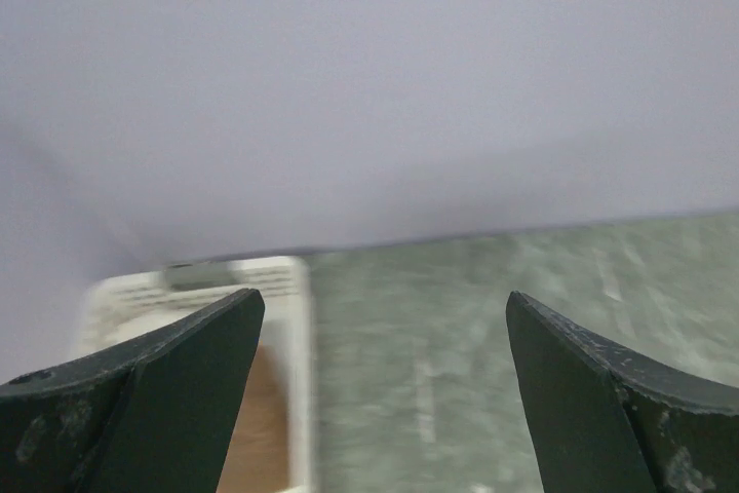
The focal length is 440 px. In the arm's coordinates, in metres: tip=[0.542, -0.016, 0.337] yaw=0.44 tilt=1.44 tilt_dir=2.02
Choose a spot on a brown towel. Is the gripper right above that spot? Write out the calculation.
Brown towel: pixel (256, 472)
Spot straight below the gripper: (415, 445)
Error right in the picture ≈ -0.144 m
Error up in the picture ≈ -0.028 m
Picture right, in the arm's axes = (cos(yaw), sin(yaw)) = (cos(0.44), sin(0.44)) = (0.905, 0.426)
Picture up, in the arm's axes = (-sin(yaw), cos(yaw)) = (-0.426, 0.905)
Move = error right × picture right + error up × picture up = -0.144 × (0.905, 0.426) + (-0.028) × (-0.426, 0.905) = (-0.118, -0.087) m
Target = tip + move = (0.542, -0.016) + (-0.118, -0.087) = (0.424, -0.103) m
Length of the move = √((-0.118)² + (-0.087)²) = 0.147 m
Lined up (within 0.02 m)? 0.147 ≥ 0.02, so no
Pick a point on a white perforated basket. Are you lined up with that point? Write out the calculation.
White perforated basket: pixel (131, 297)
Spot straight below the gripper: (415, 445)
Error right in the picture ≈ -0.286 m
Error up in the picture ≈ 0.128 m
Picture right, in the arm's axes = (cos(yaw), sin(yaw)) = (cos(0.44), sin(0.44)) = (0.905, 0.426)
Picture up, in the arm's axes = (-sin(yaw), cos(yaw)) = (-0.426, 0.905)
Move = error right × picture right + error up × picture up = -0.286 × (0.905, 0.426) + 0.128 × (-0.426, 0.905) = (-0.313, -0.006) m
Target = tip + move = (0.542, -0.016) + (-0.313, -0.006) = (0.229, -0.022) m
Length of the move = √((-0.313)² + (-0.006)²) = 0.313 m
Lined up (within 0.02 m)? 0.313 ≥ 0.02, so no
